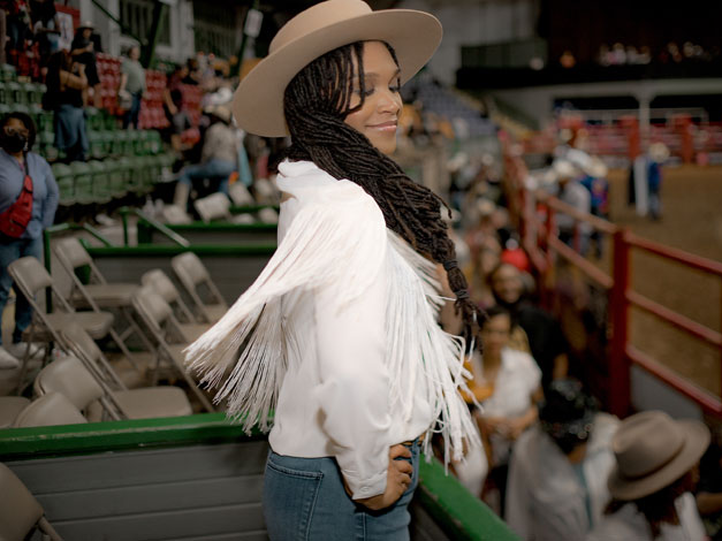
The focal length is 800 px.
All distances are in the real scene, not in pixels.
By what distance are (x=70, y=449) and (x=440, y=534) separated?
107 centimetres

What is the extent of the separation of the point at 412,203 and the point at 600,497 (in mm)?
1751

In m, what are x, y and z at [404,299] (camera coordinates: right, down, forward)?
(0.08, 0.05, 1.46)

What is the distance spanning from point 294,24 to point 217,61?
202 inches

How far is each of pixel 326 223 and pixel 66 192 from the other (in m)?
2.75

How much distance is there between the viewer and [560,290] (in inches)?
254

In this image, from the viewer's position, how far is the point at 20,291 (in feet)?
10.8

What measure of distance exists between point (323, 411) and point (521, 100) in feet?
105

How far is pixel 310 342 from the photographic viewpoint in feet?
4.48

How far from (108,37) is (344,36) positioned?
3.01 m

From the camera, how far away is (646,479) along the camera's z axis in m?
2.38

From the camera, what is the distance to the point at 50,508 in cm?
219

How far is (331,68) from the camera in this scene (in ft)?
4.79

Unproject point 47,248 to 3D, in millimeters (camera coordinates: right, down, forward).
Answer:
(-1422, -102, 3600)

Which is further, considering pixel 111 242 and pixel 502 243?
pixel 502 243

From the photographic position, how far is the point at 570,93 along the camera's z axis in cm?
2964

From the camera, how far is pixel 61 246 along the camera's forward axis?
156 inches

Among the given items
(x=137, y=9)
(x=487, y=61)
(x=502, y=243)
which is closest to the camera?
(x=137, y=9)

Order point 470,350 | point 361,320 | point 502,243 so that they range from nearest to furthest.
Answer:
1. point 361,320
2. point 470,350
3. point 502,243

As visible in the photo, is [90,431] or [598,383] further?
[598,383]

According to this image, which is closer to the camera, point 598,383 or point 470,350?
point 470,350

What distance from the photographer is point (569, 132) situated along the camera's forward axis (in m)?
17.8

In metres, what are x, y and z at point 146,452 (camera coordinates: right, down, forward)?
(-0.61, 0.52, 2.26)
